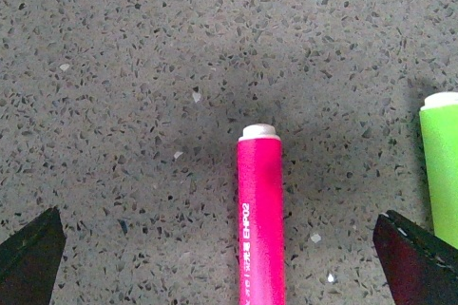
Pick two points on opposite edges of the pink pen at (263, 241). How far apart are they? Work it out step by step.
True size: about 1.5 cm
Endpoints: (239, 242), (283, 241)
Size in the image = sqrt((283 - 239)^2 + (242 - 241)^2) = 44 px
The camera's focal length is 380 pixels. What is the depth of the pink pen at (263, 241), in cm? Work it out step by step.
Depth = focal length * true size / size in the image = 380 * 1.5 / 44 = 13.0 cm
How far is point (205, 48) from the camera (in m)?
0.15
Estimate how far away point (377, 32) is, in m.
0.15
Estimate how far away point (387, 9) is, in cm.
14.7
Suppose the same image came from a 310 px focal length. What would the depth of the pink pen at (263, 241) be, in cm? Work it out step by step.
Depth = focal length * true size / size in the image = 310 * 1.5 / 44 = 10.6 cm
